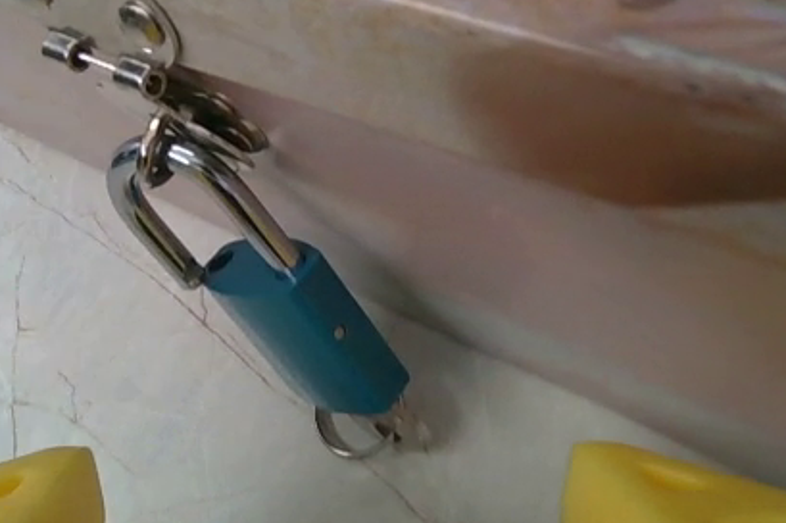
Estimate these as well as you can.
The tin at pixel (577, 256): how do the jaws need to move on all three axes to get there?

I'd say 2.4 cm right, 3.5 cm up and 0.3 cm back.

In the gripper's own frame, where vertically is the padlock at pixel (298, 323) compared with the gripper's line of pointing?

Approximately 1.4 cm up.

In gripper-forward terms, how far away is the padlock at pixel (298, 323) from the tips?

Around 1.4 cm forward.

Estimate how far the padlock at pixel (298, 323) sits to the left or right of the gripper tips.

0.4 cm left, approximately.

